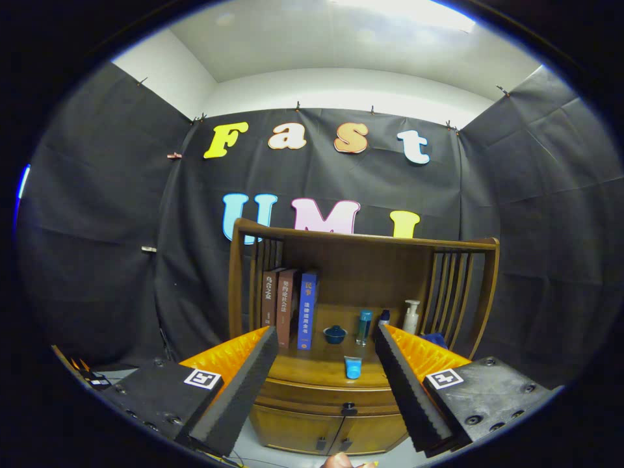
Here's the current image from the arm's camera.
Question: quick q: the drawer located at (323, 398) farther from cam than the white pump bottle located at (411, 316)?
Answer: No

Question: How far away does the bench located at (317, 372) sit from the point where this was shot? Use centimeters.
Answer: Approximately 41.4 cm.

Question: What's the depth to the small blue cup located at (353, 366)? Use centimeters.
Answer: Depth: 40.7 cm.

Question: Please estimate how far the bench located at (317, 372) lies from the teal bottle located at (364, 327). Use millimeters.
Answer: Straight line: 234 mm.

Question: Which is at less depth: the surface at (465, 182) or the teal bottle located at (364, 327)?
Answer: the teal bottle located at (364, 327)

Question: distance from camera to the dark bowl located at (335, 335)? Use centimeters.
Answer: Estimated at 58.0 cm.

